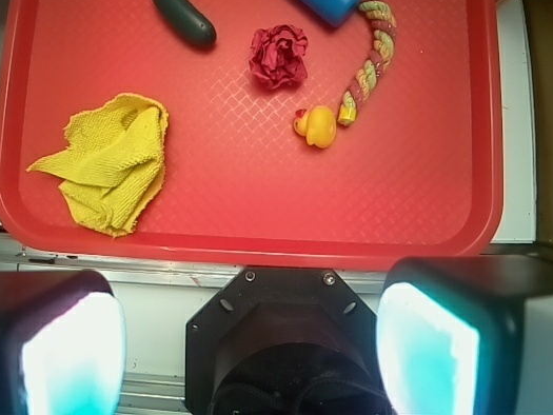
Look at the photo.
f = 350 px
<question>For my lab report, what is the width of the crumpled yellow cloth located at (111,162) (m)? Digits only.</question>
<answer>0.112</answer>
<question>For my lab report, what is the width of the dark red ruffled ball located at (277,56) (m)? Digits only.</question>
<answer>0.040</answer>
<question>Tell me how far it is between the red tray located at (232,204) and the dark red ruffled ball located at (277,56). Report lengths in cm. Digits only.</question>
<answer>11.8</answer>
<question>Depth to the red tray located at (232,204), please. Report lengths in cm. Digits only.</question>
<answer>27.9</answer>
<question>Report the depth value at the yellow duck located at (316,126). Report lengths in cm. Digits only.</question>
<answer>25.7</answer>
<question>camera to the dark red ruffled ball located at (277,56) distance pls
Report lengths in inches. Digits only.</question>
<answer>9.7</answer>
